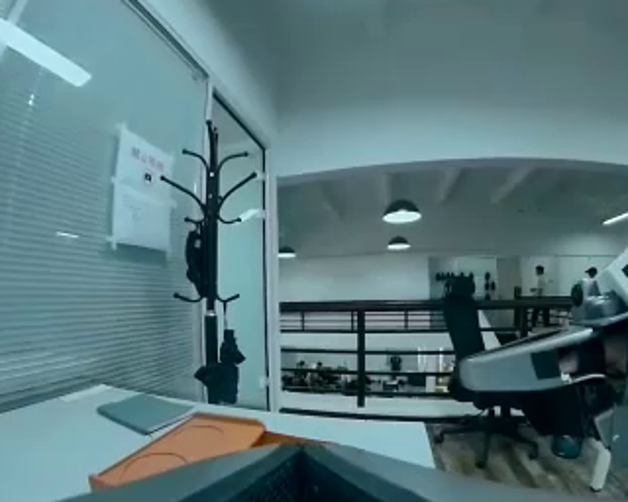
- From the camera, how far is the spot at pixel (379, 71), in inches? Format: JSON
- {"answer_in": 103.8}
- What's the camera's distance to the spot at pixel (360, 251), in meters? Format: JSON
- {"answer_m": 4.451}
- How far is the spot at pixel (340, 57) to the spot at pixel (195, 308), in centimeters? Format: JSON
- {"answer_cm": 272.6}
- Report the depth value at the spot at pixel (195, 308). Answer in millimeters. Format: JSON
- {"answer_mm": 1406}
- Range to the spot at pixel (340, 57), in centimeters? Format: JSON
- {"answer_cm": 276.4}
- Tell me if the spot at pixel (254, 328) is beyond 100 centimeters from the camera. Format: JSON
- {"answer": true}
